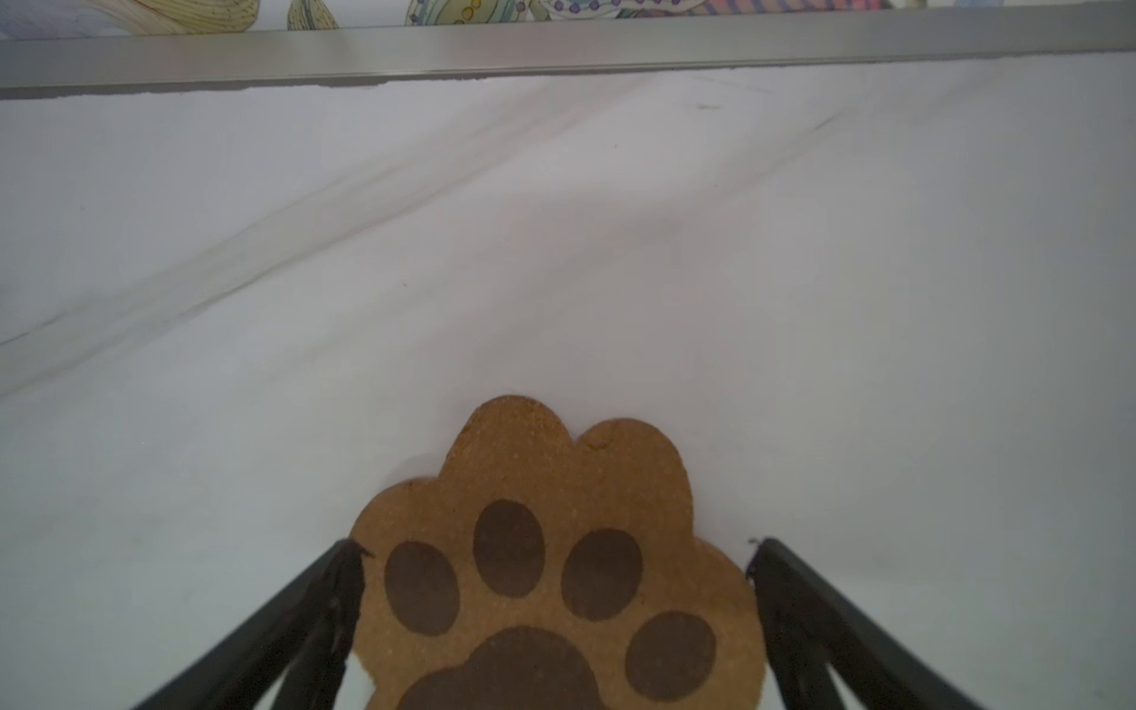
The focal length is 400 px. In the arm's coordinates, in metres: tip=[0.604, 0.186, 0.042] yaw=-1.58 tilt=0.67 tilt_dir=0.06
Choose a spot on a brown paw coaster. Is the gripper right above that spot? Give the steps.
Brown paw coaster: at (554, 584)
Where the gripper would land: (552, 539)
Offset right in the picture ≈ 0.000 m
Offset up in the picture ≈ -0.011 m
Picture right, in the arm's axes = (cos(yaw), sin(yaw)) = (cos(-1.58), sin(-1.58)) = (-0.009, -1.000)
Picture up, in the arm's axes = (-sin(yaw), cos(yaw)) = (1.000, -0.009)
Move = offset right · picture right + offset up · picture up = 0.000 · (-0.009, -1.000) + (-0.011) · (1.000, -0.009) = (-0.011, 0.000) m
New position = tip + move = (0.604, 0.186) + (-0.011, 0.000) = (0.593, 0.186) m
Distance to move = √((-0.011)² + 0.000²) = 0.011 m
Lined up (within 0.02 m)? 0.011 < 0.02, so yes
